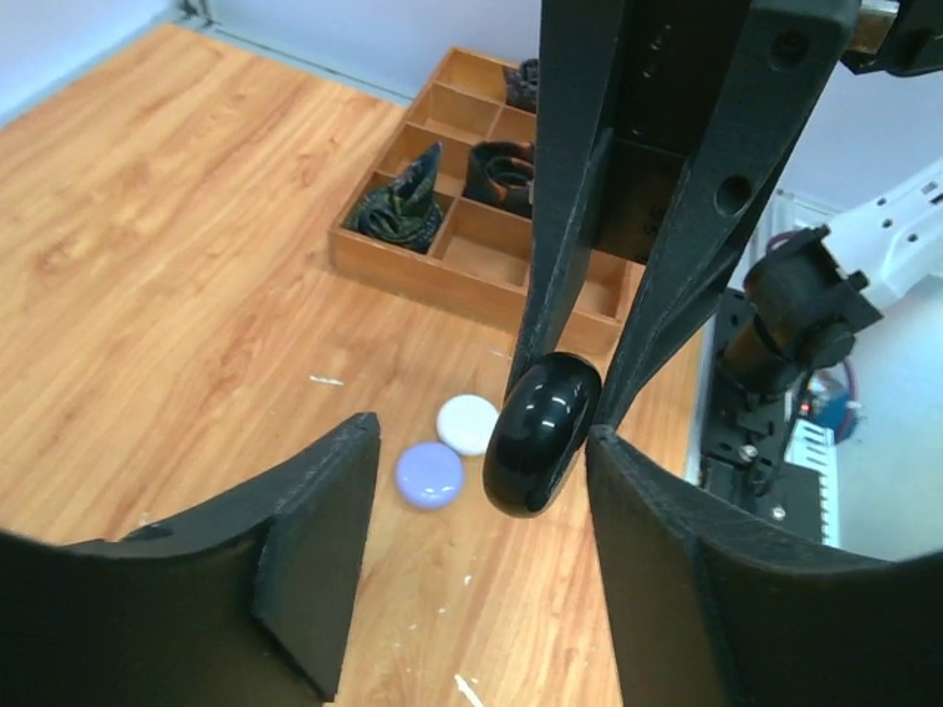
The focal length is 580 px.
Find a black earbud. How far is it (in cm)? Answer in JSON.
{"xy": [545, 420], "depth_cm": 14.3}
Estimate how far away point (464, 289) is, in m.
0.494
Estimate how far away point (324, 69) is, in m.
0.762
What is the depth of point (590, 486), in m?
0.136
